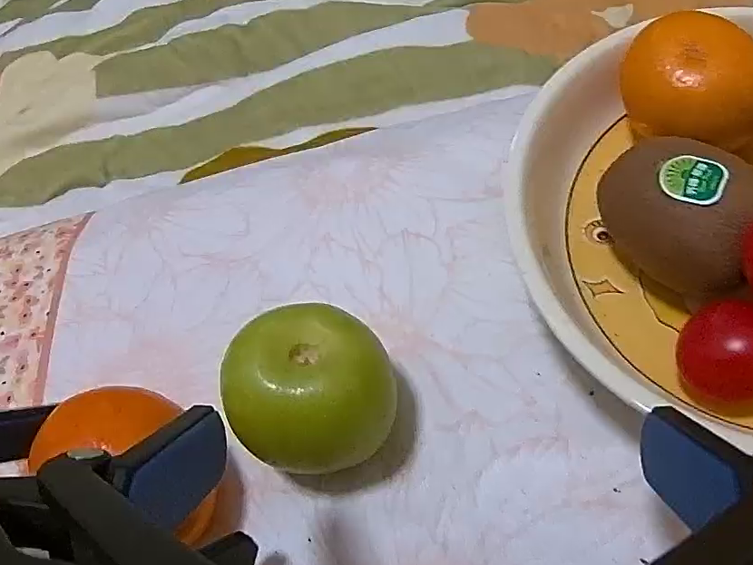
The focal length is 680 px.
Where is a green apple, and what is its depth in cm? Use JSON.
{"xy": [308, 386], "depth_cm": 18.2}
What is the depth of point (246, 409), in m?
0.185
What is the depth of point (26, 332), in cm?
27.7
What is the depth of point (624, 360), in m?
0.202
